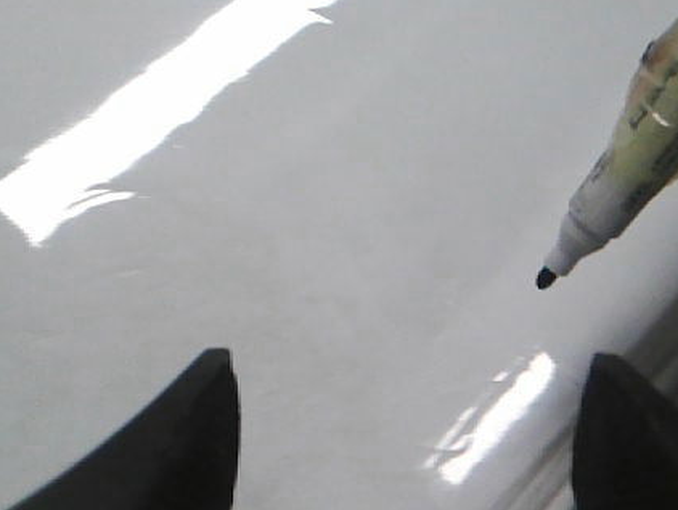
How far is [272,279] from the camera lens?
10.39 inches

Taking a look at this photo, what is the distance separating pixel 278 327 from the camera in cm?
26.1

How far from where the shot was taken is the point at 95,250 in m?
0.260

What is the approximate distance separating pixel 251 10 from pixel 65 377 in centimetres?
13.9

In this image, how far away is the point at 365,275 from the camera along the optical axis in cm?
26.8

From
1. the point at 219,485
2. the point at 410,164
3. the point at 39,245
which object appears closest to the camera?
the point at 219,485

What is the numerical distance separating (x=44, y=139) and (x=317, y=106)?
9.0cm

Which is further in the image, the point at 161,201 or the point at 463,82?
the point at 463,82

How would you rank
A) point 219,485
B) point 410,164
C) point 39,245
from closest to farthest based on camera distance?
point 219,485 < point 39,245 < point 410,164

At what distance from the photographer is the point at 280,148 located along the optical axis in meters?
0.275

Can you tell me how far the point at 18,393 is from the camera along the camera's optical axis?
248mm

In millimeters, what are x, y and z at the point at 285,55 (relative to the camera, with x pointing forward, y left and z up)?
(284, 20, 72)

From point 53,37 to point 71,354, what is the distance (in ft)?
0.353

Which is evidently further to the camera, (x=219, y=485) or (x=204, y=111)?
(x=204, y=111)

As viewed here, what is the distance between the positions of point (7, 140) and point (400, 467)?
0.163m

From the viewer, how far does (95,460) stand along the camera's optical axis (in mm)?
84

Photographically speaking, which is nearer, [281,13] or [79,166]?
[79,166]

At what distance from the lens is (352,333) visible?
0.263 meters

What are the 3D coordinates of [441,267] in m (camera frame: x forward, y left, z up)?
(0.271, -0.035, -0.004)

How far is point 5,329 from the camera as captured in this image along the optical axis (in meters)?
0.252

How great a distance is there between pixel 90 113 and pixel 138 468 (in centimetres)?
20.9

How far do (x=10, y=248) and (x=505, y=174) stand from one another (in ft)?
0.542

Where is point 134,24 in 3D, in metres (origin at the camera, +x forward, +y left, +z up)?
(0.280, 0.072, 0.081)
